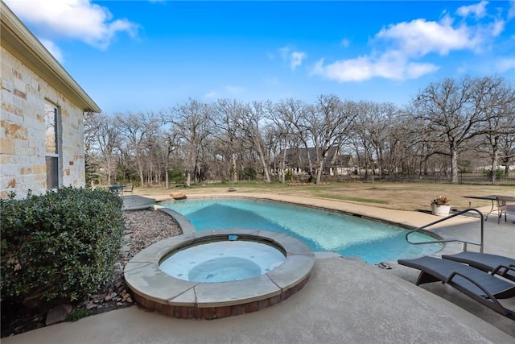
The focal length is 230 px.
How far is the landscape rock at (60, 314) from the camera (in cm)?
212.9
